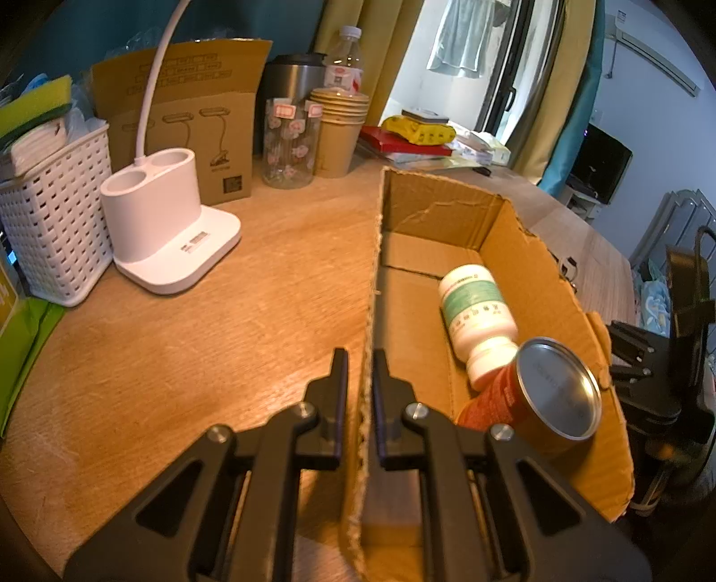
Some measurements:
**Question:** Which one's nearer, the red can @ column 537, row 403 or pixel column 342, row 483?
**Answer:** the red can @ column 537, row 403

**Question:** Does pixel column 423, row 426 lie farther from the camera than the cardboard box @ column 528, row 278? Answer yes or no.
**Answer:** no

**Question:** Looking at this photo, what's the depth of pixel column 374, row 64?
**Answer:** 353 mm

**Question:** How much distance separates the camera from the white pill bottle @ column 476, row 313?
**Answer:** 148 mm

